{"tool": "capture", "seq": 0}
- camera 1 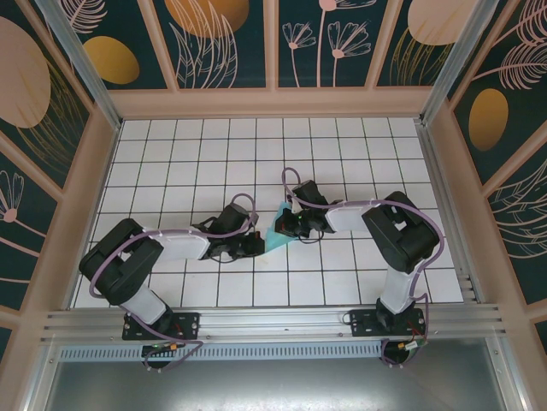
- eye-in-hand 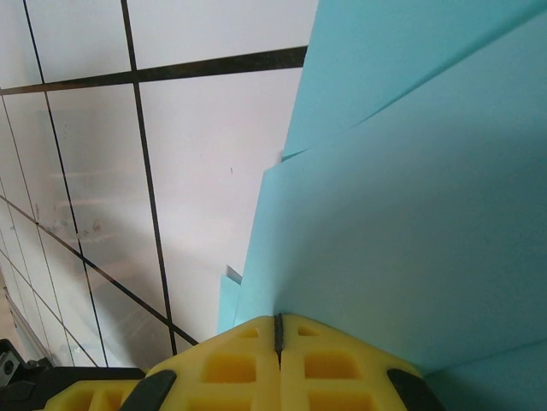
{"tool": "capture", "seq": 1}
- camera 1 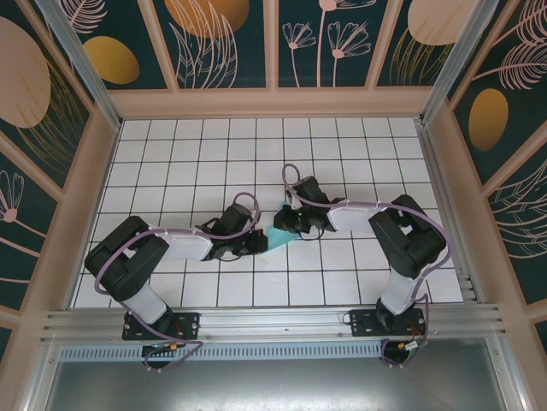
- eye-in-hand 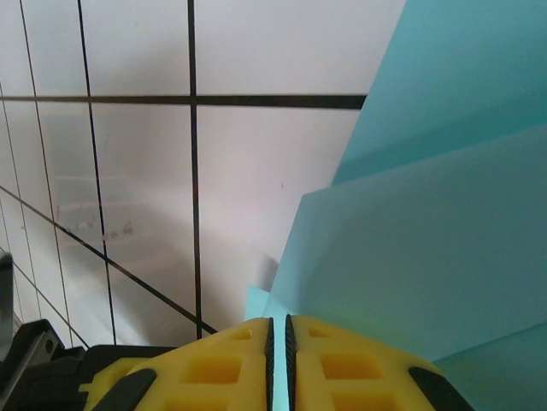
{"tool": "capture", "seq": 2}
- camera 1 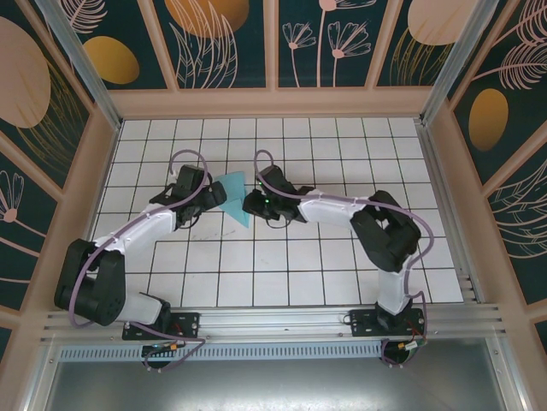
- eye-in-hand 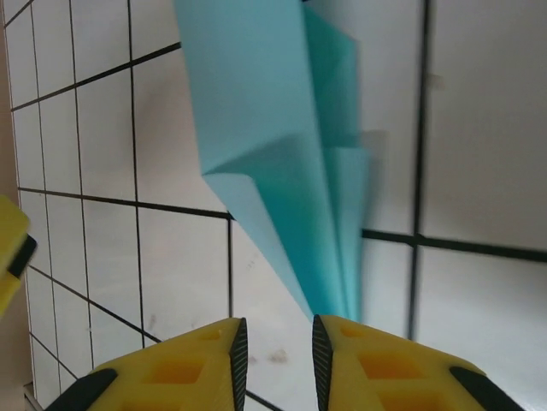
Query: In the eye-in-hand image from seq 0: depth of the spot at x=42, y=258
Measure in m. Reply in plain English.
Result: Maybe 0.290 metres.
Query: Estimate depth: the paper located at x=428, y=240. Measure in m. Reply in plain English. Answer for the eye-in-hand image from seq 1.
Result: 0.079 metres from the camera.
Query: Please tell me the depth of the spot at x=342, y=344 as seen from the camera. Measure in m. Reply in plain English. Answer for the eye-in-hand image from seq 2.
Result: It's 0.072 metres away.
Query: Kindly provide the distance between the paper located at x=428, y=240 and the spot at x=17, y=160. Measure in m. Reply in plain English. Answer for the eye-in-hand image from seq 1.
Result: The distance is about 0.379 metres.
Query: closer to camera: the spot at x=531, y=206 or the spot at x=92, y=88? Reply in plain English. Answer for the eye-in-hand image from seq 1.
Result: That would be the spot at x=531, y=206.
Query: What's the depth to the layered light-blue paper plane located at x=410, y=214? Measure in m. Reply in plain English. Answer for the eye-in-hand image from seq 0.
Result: Close to 0.062 metres.
